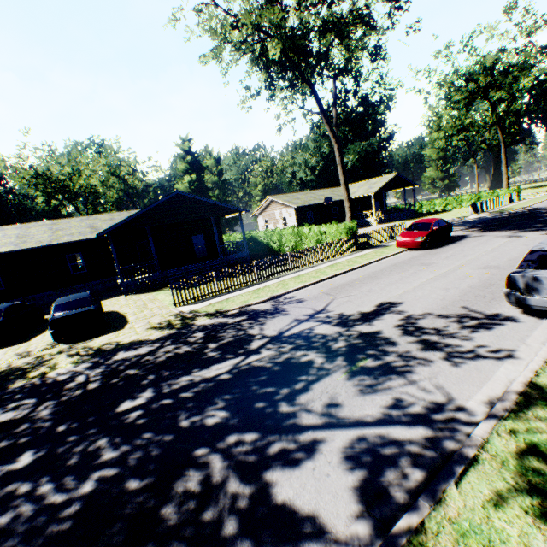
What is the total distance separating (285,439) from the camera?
449 centimetres

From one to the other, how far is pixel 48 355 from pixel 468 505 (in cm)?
1266

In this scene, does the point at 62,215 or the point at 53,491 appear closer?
the point at 53,491

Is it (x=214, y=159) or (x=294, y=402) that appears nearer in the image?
(x=294, y=402)

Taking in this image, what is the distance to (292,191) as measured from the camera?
66188 mm

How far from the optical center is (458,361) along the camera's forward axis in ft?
18.7

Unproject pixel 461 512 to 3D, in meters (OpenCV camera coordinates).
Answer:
(2.04, 2.60, 2.98)

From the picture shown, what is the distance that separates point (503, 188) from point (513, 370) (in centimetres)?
4706

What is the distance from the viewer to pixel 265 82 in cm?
2328

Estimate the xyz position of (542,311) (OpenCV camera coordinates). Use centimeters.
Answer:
(701, 99, 713)

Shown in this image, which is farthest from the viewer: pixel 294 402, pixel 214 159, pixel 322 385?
pixel 214 159

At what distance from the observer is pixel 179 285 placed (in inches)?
537

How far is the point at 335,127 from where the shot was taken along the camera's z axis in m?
21.7

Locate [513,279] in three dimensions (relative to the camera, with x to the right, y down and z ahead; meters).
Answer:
(6.09, 0.14, 6.95)

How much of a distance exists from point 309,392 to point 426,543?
291 centimetres

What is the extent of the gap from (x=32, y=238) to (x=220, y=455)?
24473 mm

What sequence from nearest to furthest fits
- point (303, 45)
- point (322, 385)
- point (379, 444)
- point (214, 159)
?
1. point (379, 444)
2. point (322, 385)
3. point (303, 45)
4. point (214, 159)

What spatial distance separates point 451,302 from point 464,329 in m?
1.92

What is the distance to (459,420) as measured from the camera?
4.29m

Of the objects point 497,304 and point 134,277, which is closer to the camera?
point 497,304

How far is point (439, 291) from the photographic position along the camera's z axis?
31.8ft

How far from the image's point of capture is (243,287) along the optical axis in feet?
49.9

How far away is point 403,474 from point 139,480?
385 centimetres
